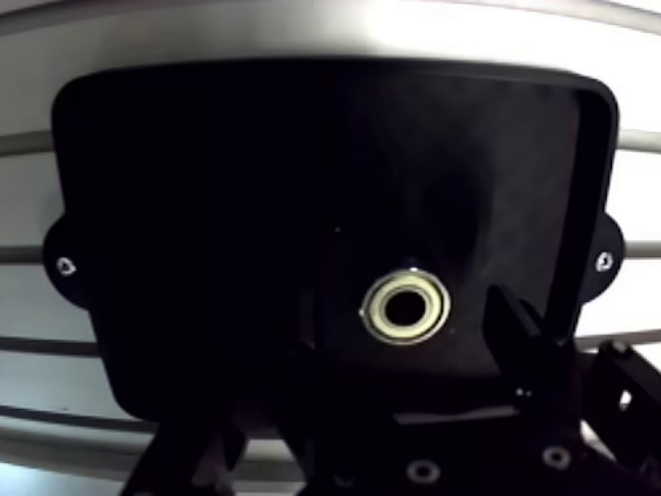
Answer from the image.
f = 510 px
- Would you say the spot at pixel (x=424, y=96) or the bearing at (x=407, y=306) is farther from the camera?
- The bearing at (x=407, y=306).
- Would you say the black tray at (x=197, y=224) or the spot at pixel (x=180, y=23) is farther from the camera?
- The black tray at (x=197, y=224).
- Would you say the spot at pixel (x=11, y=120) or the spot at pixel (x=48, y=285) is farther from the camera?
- The spot at pixel (x=48, y=285).
